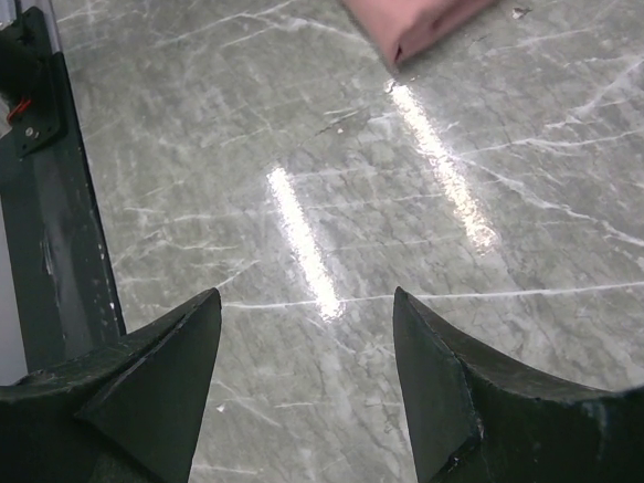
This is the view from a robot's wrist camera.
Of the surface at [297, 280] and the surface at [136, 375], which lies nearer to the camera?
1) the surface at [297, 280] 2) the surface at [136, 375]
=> 2
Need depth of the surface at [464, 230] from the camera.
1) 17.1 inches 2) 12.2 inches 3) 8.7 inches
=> 2
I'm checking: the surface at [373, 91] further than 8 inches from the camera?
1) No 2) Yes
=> 2
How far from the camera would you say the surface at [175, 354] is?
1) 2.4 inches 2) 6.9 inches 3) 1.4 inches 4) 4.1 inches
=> 4
